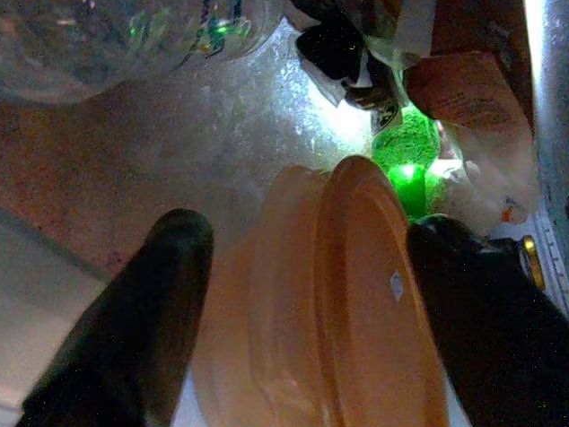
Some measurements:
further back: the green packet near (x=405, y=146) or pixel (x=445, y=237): the green packet near (x=405, y=146)
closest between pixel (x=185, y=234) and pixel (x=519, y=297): pixel (x=519, y=297)
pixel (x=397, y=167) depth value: 0.384 m
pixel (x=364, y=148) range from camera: 0.376 m
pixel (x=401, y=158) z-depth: 0.380 m
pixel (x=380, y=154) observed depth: 0.389 m
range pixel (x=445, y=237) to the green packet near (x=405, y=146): 0.314 m
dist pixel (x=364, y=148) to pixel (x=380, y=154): 0.024 m
